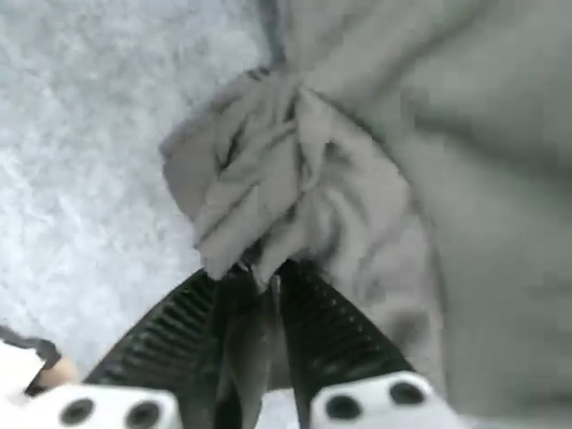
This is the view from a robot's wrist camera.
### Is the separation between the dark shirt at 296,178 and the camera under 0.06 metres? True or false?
false

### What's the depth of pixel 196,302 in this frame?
~0.108 metres

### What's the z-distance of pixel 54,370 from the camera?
~0.190 metres

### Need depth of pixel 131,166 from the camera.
~0.123 metres

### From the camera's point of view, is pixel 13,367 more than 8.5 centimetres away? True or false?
true

